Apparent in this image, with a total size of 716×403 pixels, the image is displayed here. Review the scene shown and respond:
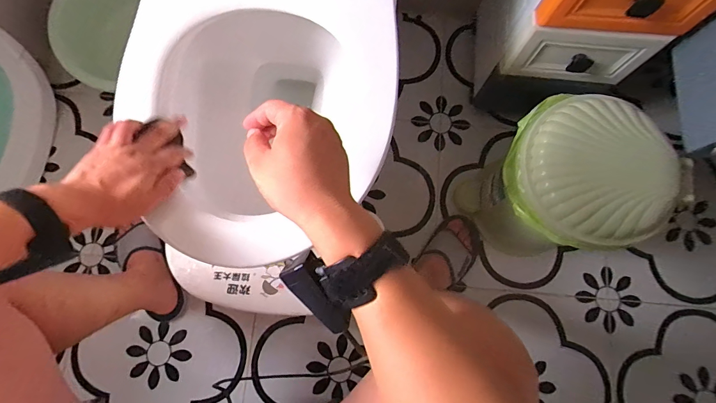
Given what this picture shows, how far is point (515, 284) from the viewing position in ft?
2.576

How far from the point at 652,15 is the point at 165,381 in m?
1.109

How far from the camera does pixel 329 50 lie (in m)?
0.616

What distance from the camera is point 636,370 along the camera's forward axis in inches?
39.02

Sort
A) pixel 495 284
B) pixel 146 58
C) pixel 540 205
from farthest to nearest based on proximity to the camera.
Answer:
1. pixel 495 284
2. pixel 540 205
3. pixel 146 58

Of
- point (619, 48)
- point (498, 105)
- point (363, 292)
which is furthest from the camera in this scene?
point (498, 105)

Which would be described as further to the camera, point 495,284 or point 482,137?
point 482,137

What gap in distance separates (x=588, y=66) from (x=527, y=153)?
0.799 ft

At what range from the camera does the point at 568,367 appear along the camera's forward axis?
0.789 metres

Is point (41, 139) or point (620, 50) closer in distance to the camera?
point (620, 50)

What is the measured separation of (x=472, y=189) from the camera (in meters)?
0.864

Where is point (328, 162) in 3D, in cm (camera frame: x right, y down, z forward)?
(-2.4, -3.1, 29.6)

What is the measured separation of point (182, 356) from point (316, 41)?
71.2 cm

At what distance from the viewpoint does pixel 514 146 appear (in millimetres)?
633

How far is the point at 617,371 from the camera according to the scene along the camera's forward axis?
77.4cm

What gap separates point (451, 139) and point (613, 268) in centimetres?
46.5

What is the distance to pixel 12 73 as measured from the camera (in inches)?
32.64

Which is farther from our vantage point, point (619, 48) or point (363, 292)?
point (619, 48)

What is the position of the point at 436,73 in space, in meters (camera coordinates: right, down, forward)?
(0.204, -0.330, 0.941)

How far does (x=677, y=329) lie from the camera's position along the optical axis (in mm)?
823

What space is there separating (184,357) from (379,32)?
30.18 inches

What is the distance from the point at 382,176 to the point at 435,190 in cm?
13.2

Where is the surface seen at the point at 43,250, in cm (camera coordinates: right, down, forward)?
(-33.1, 5.1, 38.3)
